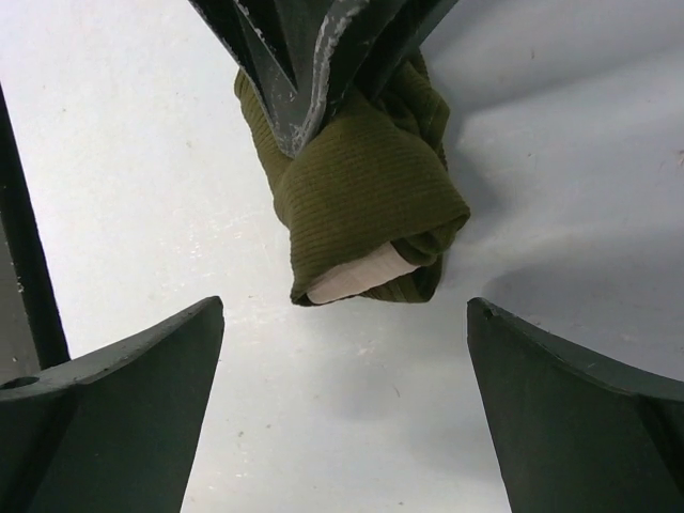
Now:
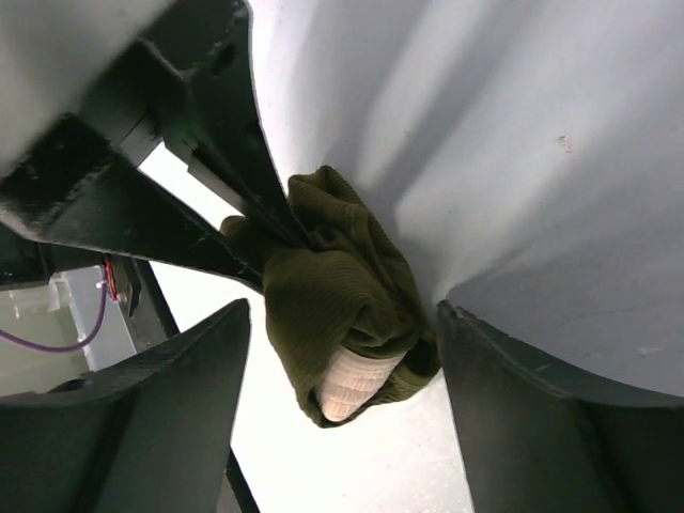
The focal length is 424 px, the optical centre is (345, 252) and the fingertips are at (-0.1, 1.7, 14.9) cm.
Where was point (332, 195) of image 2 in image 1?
[412, 65]
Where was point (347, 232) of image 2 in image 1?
[421, 118]
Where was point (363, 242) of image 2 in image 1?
[433, 138]
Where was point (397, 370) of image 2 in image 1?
[401, 277]
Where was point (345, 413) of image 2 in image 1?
[329, 298]
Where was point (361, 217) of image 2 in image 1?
[443, 111]
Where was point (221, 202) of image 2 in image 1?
out of view
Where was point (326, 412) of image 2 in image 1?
[314, 291]
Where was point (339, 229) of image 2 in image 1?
[411, 109]
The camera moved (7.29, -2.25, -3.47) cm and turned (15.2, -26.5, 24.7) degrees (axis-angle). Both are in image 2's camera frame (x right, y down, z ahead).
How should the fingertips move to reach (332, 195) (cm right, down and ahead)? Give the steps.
Same point in image 1: (412, 65)
Lens distortion: small
With the camera's turn undone = (412, 65) rotated by (-15.2, 26.5, -24.7) degrees = (549, 114)
Disparity in x = 549 − 332 = 217 px
Pixels from centre = 549 − 345 = 204 px
Depth = (focal length × move right − pixels from centre × move ahead) / disparity = (424 × 7.29 − 204 × (-3.47)) / 217 = (3090.96 − (-707.88)) / 217 = 3798.84 / 217 = 17.5 cm
Right of the camera = (x − centre x) × depth / focal length = (332 − 345) × 17.5 / 424 = -0.5 cm
Down from the camera = (y − centre y) × depth / focal length = (195 − 252) × 17.5 / 424 = -2.4 cm
Offset = (right, down, depth) − fingertips = (-0.5, -2.4, 17.5) − (-0.1, 1.7, 14.9) = (-0.4, -4.1, 2.6) cm
Would the fingertips close on that exact spot? no
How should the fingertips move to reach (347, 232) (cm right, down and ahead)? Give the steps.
Same point in image 1: (421, 118)
Lens distortion: small
With the camera's turn undone = (421, 118) rotated by (-15.2, 26.5, -24.7) degrees = (589, 154)
Disparity in x = 589 − 347 = 242 px
Pixels from centre = 589 − 345 = 244 px
Depth = (focal length × move right − pixels from centre × move ahead) / disparity = (424 × 7.29 − 244 × (-3.47)) / 242 = (3090.96 − (-846.68)) / 242 = 3937.64 / 242 = 16.3 cm
Right of the camera = (x − centre x) × depth / focal length = (347 − 345) × 16.3 / 424 = 0.1 cm
Down from the camera = (y − centre y) × depth / focal length = (232 − 252) × 16.3 / 424 = -0.8 cm
Offset = (right, down, depth) − fingertips = (0.1, -0.8, 16.3) − (-0.1, 1.7, 14.9) = (0.2, -2.5, 1.4) cm
Would the fingertips close on that exact spot? no
